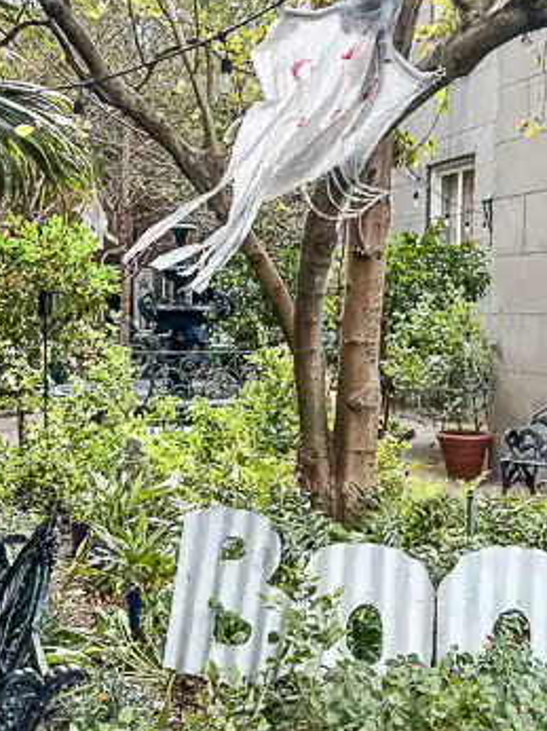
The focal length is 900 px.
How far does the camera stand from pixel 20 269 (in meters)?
10.3

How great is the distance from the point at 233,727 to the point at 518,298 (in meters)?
6.37

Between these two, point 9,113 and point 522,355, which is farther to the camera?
point 522,355

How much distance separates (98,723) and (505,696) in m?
1.25

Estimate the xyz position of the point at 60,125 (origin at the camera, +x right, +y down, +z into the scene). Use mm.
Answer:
(-1308, -1482, 5675)

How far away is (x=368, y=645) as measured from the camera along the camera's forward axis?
3504 mm

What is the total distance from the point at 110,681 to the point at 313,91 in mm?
2273

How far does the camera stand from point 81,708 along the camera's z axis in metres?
3.06

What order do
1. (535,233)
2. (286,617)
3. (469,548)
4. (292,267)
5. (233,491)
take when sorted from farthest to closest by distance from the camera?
(292,267)
(535,233)
(233,491)
(469,548)
(286,617)

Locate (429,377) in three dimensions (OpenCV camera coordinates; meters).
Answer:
(1.51, 0.11, 8.57)

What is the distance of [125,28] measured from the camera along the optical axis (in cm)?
1232

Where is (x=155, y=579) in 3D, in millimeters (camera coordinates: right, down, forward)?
(-552, 1011, 4326)

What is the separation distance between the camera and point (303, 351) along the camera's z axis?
4.71 m

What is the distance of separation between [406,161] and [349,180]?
1.84 meters

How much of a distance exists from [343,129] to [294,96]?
0.74 feet

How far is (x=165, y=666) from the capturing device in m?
3.35

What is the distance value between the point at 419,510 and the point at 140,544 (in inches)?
56.8

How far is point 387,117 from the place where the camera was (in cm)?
351

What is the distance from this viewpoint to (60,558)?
5158 mm

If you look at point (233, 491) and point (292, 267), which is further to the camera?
point (292, 267)

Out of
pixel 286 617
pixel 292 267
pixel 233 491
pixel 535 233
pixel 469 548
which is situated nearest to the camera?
pixel 286 617

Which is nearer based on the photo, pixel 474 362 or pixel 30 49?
pixel 474 362

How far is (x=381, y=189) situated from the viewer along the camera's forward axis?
429 centimetres
